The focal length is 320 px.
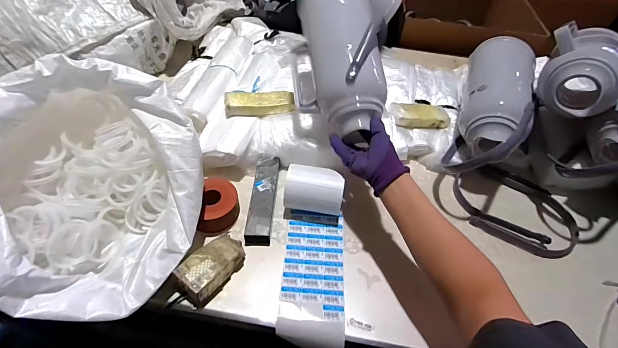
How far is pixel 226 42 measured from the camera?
944 millimetres

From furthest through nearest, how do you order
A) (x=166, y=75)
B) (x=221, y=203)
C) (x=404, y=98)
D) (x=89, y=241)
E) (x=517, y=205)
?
(x=166, y=75) → (x=404, y=98) → (x=517, y=205) → (x=221, y=203) → (x=89, y=241)

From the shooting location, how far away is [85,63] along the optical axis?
52.9 cm

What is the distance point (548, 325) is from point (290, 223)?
0.43 meters

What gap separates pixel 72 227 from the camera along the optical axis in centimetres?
52.3

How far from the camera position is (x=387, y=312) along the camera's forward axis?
0.55m

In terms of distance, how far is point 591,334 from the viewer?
55.1cm

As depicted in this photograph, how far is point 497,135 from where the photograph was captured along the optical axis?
62.9cm

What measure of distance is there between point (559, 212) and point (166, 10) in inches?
41.16

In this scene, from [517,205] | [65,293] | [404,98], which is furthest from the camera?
[404,98]

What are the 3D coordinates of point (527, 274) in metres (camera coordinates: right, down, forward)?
(0.410, 0.188, 0.603)

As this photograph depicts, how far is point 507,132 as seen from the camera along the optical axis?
0.62m

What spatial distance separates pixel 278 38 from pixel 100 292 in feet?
2.68

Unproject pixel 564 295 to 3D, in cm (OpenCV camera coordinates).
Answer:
(46.1, 21.9, 58.1)

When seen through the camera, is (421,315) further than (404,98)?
No

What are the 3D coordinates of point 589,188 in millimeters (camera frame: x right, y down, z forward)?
(627, 31, 713)

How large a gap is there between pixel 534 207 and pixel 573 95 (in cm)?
33.4

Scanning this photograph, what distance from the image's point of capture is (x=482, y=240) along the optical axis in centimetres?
63.3

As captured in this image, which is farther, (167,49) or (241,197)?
(167,49)

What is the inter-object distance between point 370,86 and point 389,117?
0.410ft

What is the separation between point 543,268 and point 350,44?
0.57 metres

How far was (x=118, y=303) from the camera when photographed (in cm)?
49.1
